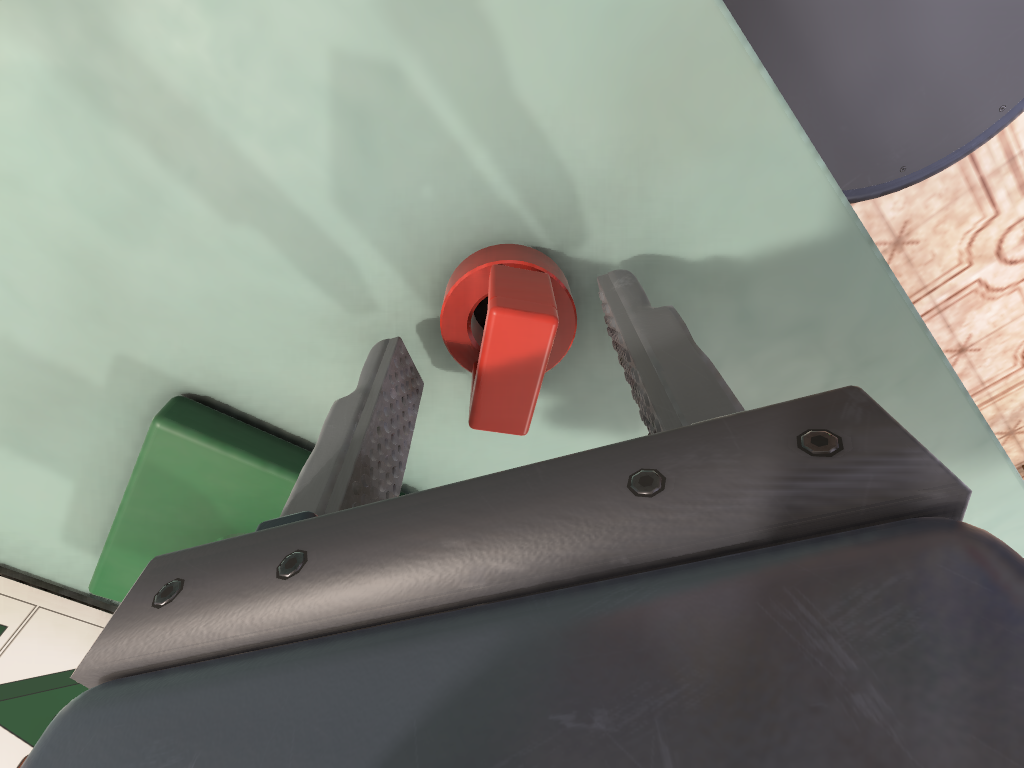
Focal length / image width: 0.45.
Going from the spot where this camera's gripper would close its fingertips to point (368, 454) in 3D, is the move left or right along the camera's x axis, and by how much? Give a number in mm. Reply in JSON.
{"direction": "left", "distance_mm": 31}

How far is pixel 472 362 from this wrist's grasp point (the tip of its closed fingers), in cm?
1.6

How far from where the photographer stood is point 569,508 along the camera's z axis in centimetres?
6.1

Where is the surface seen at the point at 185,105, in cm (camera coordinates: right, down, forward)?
(-8.9, -7.6, 13.2)

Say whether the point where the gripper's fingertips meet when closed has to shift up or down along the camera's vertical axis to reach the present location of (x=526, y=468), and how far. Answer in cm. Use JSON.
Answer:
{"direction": "down", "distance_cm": 2.8}

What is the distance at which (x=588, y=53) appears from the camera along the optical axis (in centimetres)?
12.7

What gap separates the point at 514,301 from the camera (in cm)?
12.4

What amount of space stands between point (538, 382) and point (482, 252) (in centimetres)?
4.9

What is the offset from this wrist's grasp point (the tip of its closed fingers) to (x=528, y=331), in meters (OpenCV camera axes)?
(0.006, 0.003, -0.033)

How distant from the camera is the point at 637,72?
0.130m

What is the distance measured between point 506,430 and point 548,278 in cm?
4.6

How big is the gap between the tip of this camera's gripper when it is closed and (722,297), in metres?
0.078

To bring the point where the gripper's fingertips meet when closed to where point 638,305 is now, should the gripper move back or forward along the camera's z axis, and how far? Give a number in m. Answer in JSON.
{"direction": "back", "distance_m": 0.033}

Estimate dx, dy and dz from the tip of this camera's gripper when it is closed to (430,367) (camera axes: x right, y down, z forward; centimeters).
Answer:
(-2.8, 1.0, 2.7)

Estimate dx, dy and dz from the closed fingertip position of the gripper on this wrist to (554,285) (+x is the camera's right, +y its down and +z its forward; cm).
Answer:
(1.5, -1.4, -0.8)

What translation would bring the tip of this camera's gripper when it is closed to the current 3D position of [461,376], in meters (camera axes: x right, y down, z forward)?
(-0.017, 0.013, 0.029)

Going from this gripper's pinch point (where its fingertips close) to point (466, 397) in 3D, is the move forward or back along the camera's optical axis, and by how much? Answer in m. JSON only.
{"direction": "forward", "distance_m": 0.035}

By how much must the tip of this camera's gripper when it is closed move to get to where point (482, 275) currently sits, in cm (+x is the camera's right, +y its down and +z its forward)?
(-0.7, -1.6, -1.0)

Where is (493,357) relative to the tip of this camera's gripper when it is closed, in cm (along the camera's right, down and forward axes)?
(-0.3, 0.9, -2.9)

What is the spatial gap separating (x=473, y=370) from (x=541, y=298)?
0.132ft
